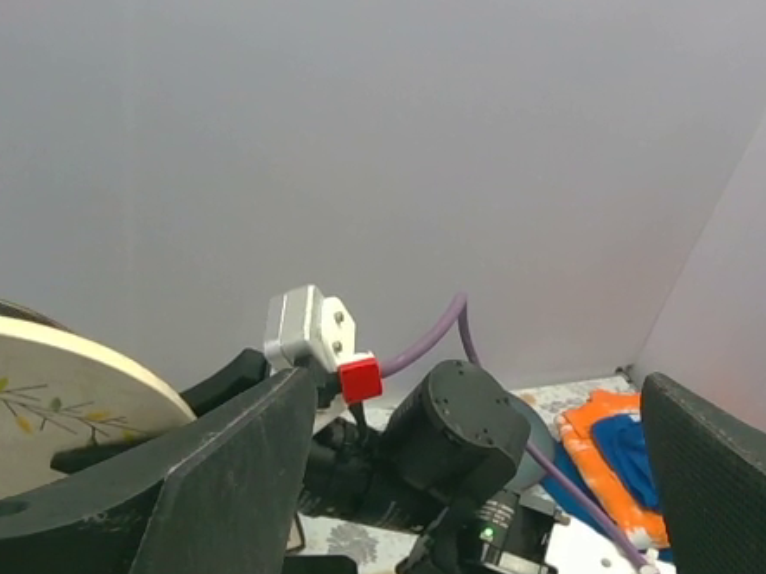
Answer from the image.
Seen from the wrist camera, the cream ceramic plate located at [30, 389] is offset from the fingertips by 21.2 cm left.
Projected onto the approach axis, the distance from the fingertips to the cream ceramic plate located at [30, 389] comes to 8.9 cm.
